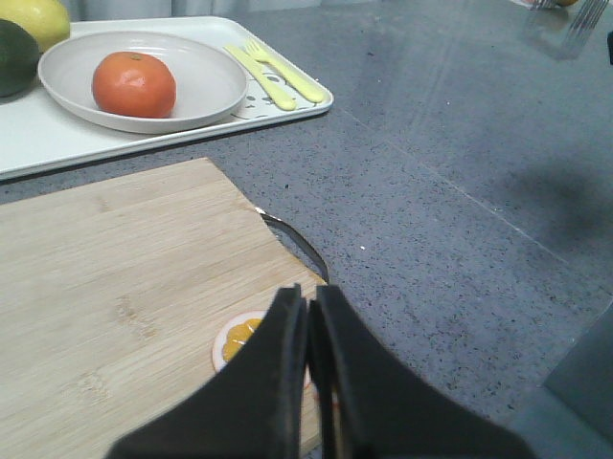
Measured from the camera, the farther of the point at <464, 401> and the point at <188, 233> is the point at <188, 233>.
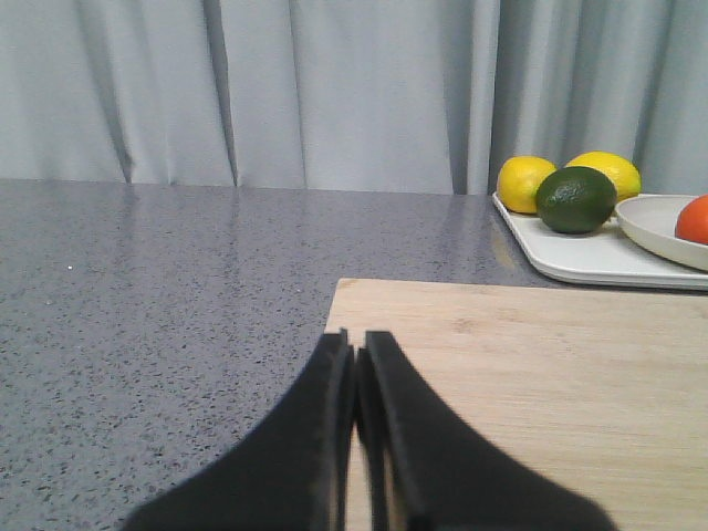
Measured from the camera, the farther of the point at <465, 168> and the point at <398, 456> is the point at <465, 168>.
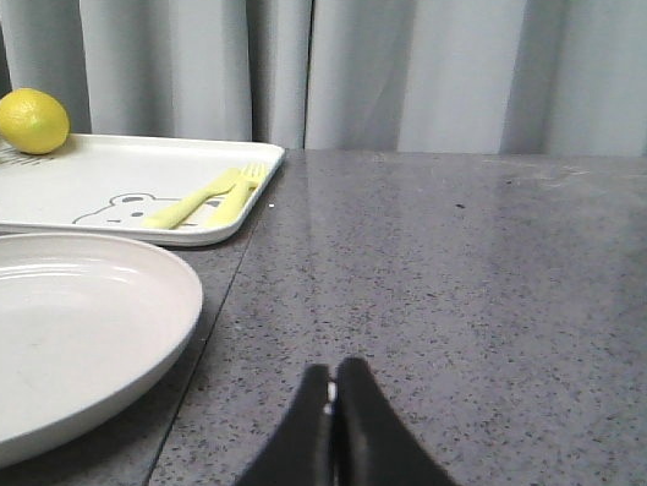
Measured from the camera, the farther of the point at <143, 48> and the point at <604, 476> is the point at <143, 48>.
